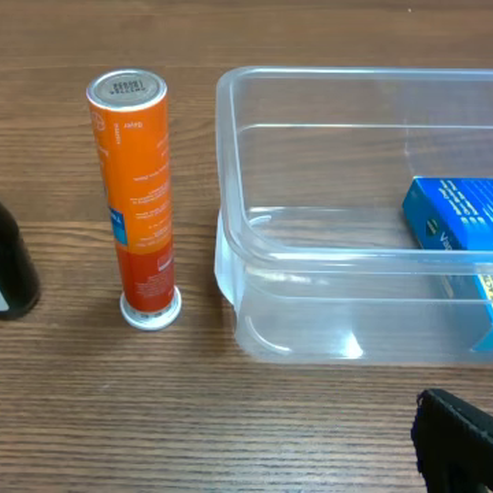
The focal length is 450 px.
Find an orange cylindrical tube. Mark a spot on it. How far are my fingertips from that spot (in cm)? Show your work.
Where the fingertips would meet: pixel (196, 405), depth ≈ 9.5 cm
Orange cylindrical tube: pixel (126, 93), depth ≈ 14.9 cm
Ahead = object depth - fingertip depth = 14.9 - 9.5 = 5.4 cm
Right of the fingertips ≈ -2.4 cm
Down from the fingertips ≈ -8.5 cm
Straight-line distance = √(ahead² + right² + down²) = √(5.4² + (-2.4)² + (-8.5)²) = 10.4 cm
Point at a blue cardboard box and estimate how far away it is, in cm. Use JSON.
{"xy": [486, 214], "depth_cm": 25.7}
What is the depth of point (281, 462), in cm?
20.1
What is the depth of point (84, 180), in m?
0.324
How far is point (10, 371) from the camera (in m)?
0.227
